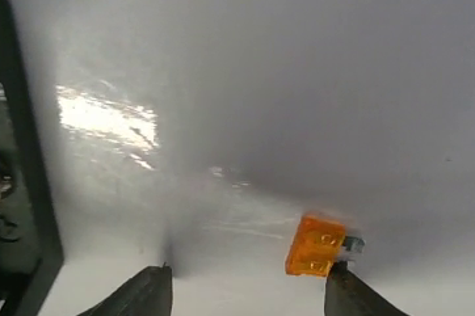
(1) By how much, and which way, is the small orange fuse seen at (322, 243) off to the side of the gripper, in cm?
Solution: 2.3 centimetres to the right or so.
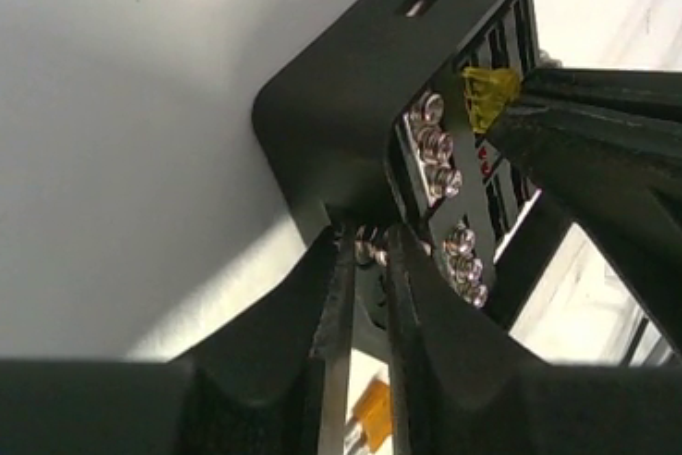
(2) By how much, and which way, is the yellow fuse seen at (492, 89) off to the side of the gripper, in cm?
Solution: 3.3 centimetres to the right or so.
